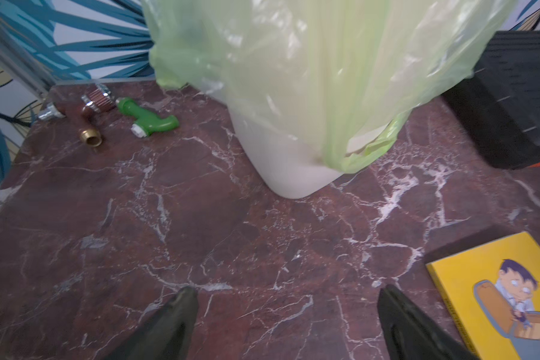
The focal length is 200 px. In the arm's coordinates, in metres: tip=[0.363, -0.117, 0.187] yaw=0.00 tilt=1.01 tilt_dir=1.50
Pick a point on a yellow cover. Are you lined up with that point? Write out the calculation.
Yellow cover: pixel (508, 295)
Going straight down, the gripper lands at: (272, 302)
Gap right in the image ≈ 0.290 m
Gap up in the image ≈ 0.005 m
Image right, in the arm's axes = (cos(yaw), sin(yaw)) = (cos(0.00), sin(0.00)) = (1.000, 0.000)
Image up, in the arm's axes = (-sin(yaw), cos(yaw)) = (0.000, 1.000)
Move = gap right × image right + gap up × image up = 0.290 × (1.000, 0.000) + 0.005 × (0.000, 1.000) = (0.290, 0.005) m
Target = tip + move = (0.363, -0.117) + (0.290, 0.005) = (0.653, -0.112) m
Distance to move = √(0.290² + 0.005²) = 0.290 m
Lined up (within 0.02 m)? 0.290 ≥ 0.02, so no
